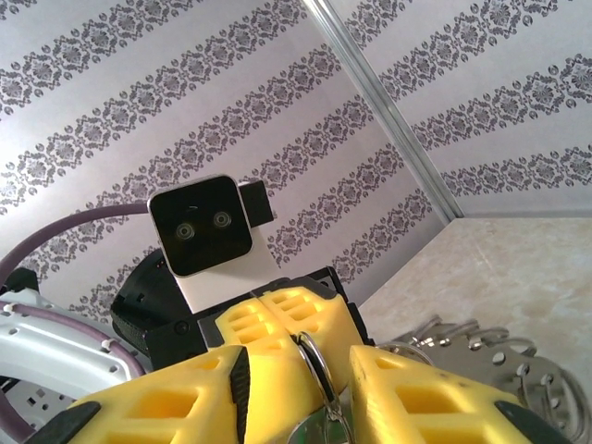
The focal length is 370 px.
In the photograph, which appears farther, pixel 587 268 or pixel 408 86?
pixel 408 86

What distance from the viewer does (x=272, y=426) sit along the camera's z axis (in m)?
0.103

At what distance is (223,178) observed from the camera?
0.587 ft

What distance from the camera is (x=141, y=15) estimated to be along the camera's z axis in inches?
27.84

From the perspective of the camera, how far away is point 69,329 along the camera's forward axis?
0.306m

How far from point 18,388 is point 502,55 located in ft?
2.485

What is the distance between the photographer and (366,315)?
0.741 m

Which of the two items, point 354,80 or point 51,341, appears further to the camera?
point 354,80

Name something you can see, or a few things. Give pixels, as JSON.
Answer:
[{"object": "keyring", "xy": [313, 357]}]

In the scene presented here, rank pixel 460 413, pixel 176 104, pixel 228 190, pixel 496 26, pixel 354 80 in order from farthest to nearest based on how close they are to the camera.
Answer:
pixel 354 80, pixel 176 104, pixel 496 26, pixel 228 190, pixel 460 413

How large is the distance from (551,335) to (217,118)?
2.204 ft

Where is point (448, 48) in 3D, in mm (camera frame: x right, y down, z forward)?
(265, -309, 629)

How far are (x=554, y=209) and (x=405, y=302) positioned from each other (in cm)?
32.0

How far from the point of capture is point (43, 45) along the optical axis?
2.173 ft

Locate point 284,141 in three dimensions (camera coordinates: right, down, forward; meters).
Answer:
(-0.026, -0.185, 0.797)

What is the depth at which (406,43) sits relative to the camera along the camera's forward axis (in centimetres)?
69.3

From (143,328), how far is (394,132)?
75.7 centimetres

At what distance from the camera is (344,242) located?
0.842 meters
